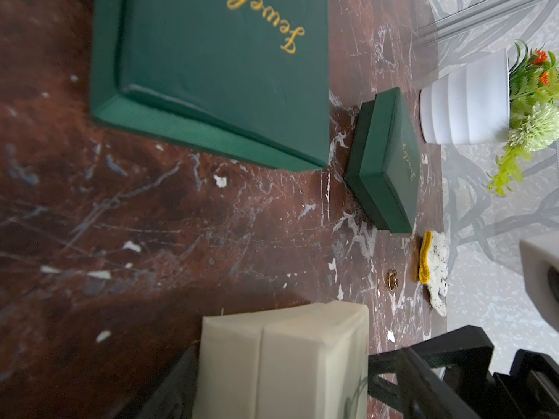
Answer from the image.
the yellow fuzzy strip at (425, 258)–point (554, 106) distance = 26 centimeters
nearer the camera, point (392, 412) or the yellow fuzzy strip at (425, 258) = point (392, 412)
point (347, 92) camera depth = 22 centimeters
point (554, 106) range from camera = 33 centimeters
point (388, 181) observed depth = 18 centimeters
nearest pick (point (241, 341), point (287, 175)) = point (241, 341)
